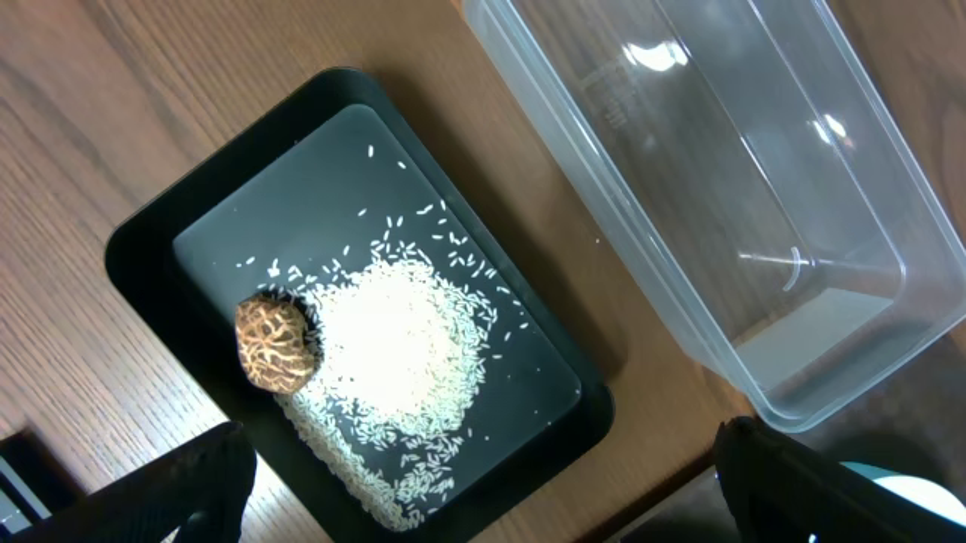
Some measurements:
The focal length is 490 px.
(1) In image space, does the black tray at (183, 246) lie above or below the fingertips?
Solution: above
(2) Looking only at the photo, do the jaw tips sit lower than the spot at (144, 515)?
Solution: no
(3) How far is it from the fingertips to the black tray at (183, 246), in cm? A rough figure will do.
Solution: 30 cm
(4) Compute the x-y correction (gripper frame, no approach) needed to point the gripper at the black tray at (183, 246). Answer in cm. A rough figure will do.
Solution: 19 cm left, 5 cm down
